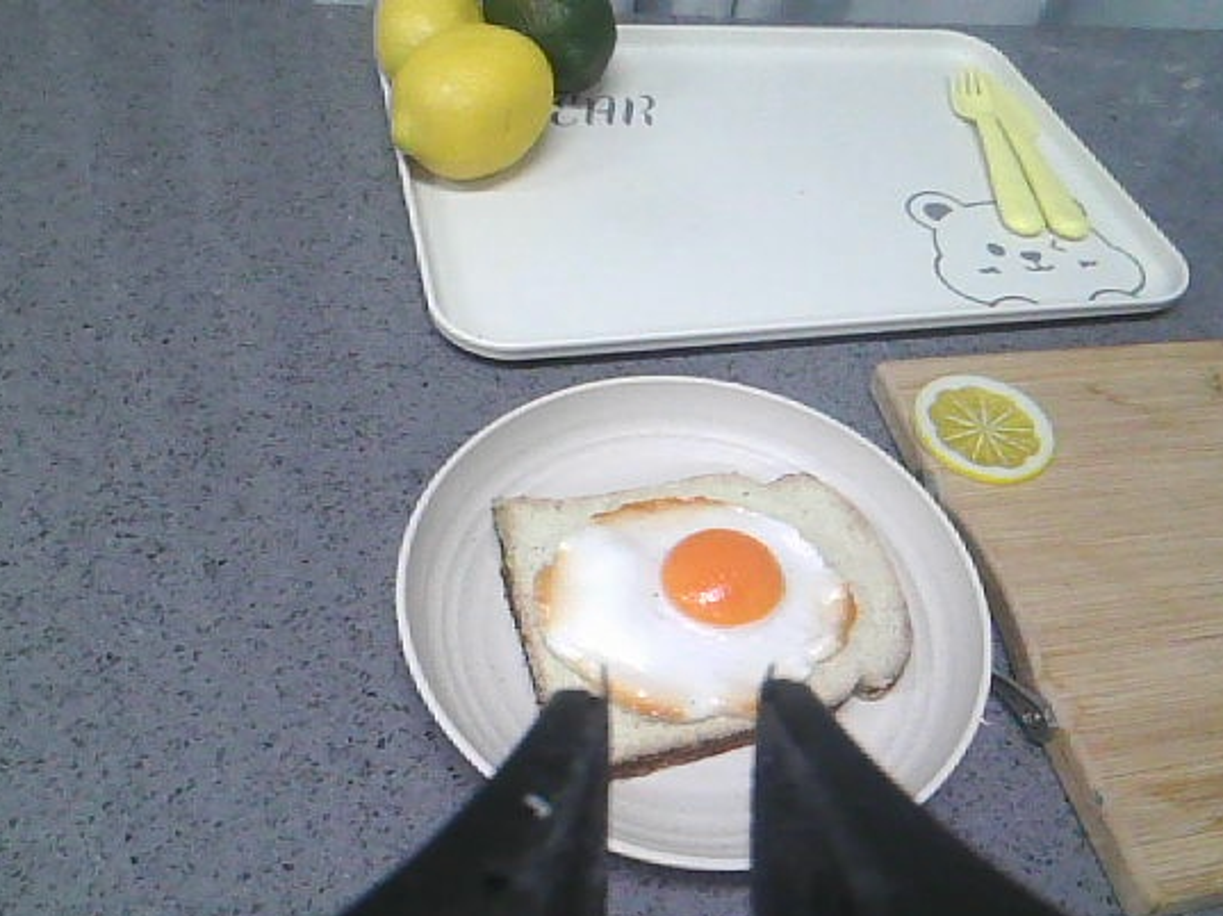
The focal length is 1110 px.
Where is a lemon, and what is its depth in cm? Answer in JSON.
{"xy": [982, 427], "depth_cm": 46.3}
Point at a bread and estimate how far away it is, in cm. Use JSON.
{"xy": [531, 525], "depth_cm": 38.6}
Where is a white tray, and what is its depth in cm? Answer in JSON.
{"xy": [754, 183], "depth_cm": 58.8}
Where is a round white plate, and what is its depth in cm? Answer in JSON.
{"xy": [613, 434], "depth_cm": 43.5}
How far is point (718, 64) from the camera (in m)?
0.663
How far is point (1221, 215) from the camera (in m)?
0.636
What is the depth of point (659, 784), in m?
0.348
